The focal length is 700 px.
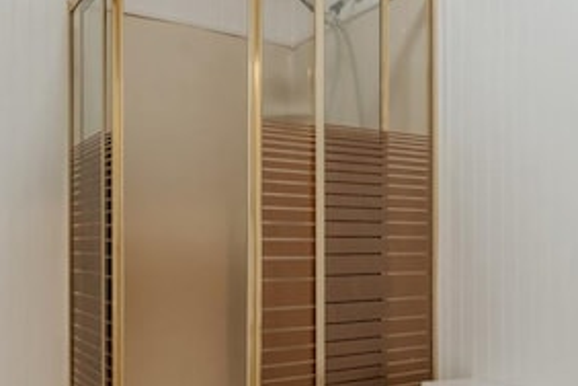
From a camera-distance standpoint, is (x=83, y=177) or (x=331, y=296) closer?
(x=331, y=296)

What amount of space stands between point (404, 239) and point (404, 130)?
1.10 ft

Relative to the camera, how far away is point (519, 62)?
1919mm

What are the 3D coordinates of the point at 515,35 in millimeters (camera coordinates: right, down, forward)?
(632, -433, 1936)

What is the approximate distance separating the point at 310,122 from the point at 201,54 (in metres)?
0.62

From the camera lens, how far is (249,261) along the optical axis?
190 cm

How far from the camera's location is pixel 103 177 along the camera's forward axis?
2091mm

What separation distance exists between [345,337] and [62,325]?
1.06 metres

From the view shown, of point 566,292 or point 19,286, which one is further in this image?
point 19,286

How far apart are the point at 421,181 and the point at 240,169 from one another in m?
0.57

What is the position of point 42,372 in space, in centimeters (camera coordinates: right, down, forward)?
(-84, 62, 242)

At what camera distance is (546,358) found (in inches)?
69.5

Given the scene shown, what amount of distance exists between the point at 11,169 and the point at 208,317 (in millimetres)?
823

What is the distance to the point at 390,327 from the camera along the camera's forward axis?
2.07m

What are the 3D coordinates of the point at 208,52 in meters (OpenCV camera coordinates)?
(-0.26, -0.46, 2.38)

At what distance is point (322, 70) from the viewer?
201 centimetres

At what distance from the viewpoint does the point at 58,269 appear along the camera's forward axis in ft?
8.10

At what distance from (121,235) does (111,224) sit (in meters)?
0.04

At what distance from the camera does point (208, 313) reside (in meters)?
2.45

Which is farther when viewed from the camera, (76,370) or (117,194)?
(76,370)

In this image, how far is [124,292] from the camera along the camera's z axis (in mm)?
2120
